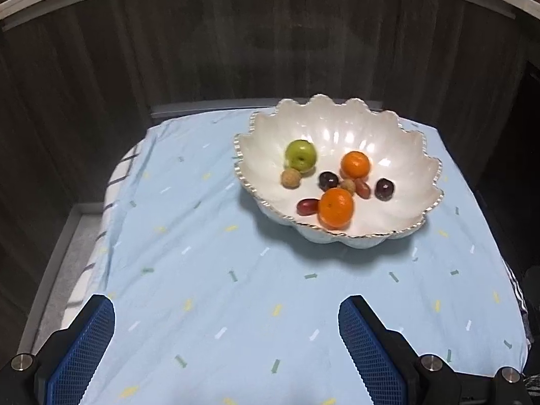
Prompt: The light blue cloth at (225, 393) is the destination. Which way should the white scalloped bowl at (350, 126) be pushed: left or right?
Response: Left

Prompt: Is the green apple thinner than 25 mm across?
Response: No

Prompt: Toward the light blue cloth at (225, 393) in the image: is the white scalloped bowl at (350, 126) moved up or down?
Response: Down

